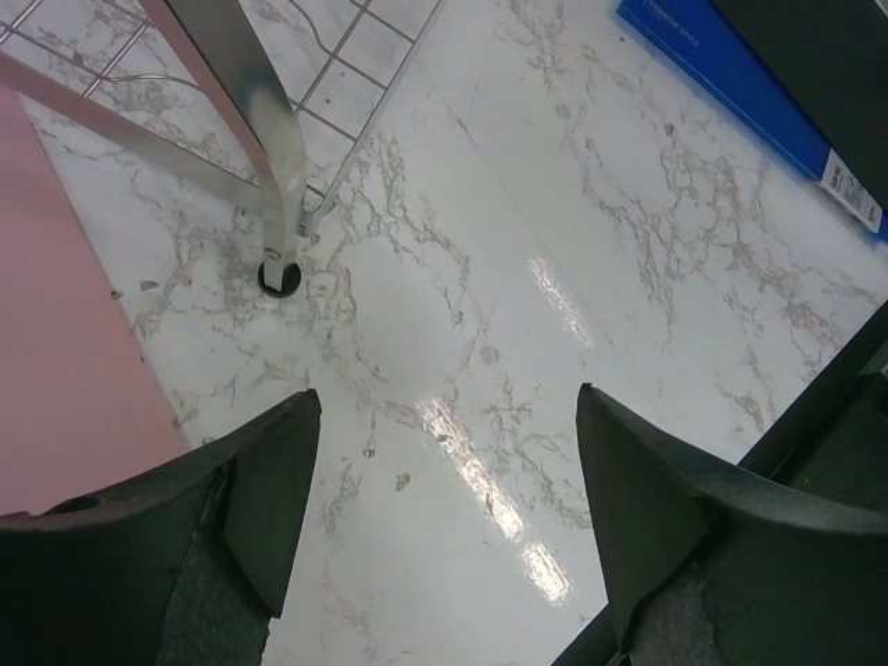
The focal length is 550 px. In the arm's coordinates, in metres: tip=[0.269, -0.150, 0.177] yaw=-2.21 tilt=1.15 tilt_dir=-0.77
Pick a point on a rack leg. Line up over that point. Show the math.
Rack leg: at (271, 154)
Going straight down, the gripper lands at: (364, 438)
Error right in the picture ≈ -0.053 m
Error up in the picture ≈ 0.078 m
Picture right, in the arm's axes = (cos(yaw), sin(yaw)) = (cos(-2.21), sin(-2.21)) = (-0.597, -0.803)
Picture up, in the arm's axes = (-sin(yaw), cos(yaw)) = (0.803, -0.597)
Move = error right × picture right + error up × picture up = -0.053 × (-0.597, -0.803) + 0.078 × (0.803, -0.597) = (0.094, -0.004) m
Goal = tip + move = (0.269, -0.150) + (0.094, -0.004) = (0.363, -0.154) m
Distance to move = √(0.094² + (-0.004)²) = 0.094 m
Lined up already (within 0.02 m)? 0.094 ≥ 0.02, so no
